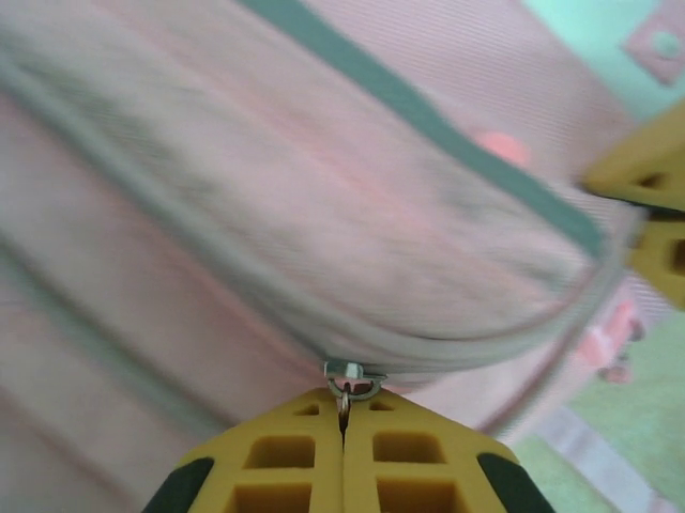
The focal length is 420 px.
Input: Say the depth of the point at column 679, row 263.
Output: Around 4.4 inches.
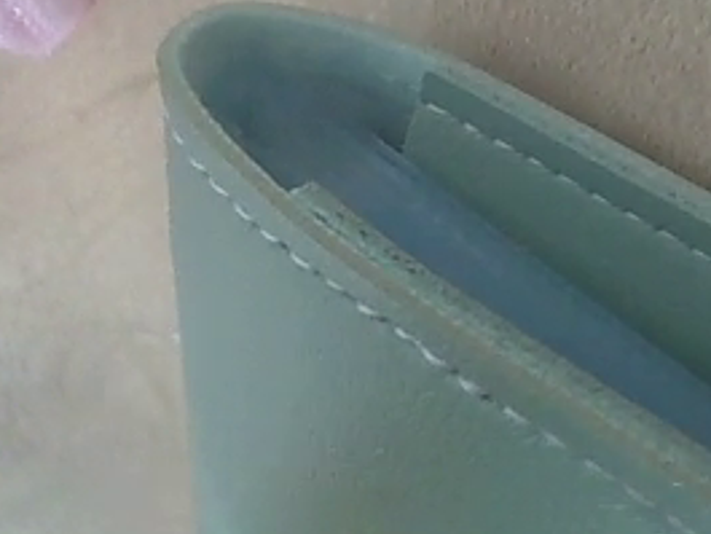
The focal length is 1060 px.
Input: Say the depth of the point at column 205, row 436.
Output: Around 3.9 inches.
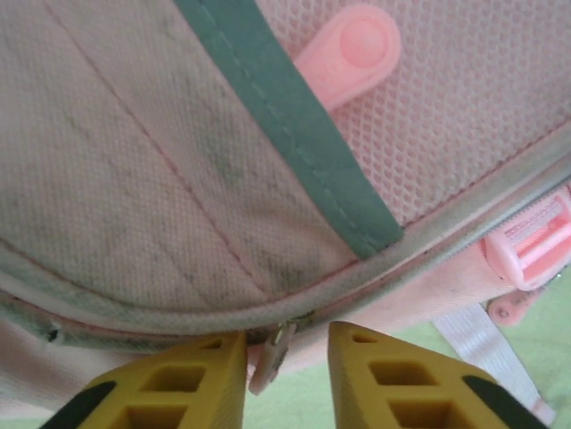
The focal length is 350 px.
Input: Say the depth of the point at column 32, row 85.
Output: Around 2.6 inches.
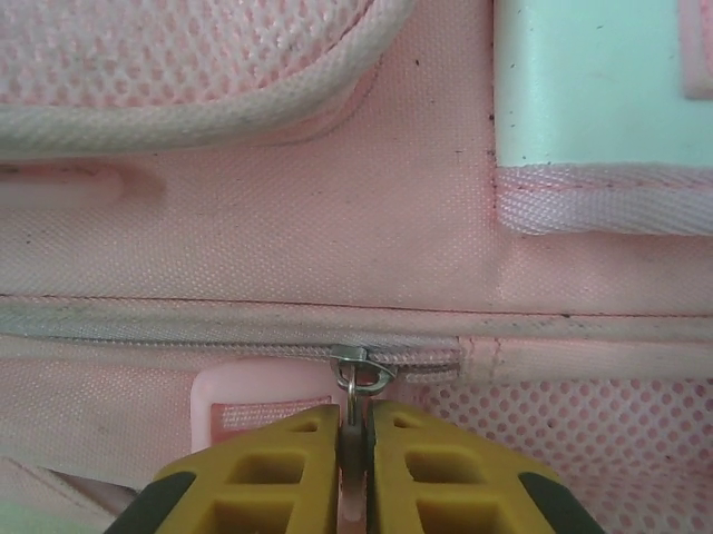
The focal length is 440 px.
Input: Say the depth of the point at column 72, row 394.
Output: Around 3.9 inches.
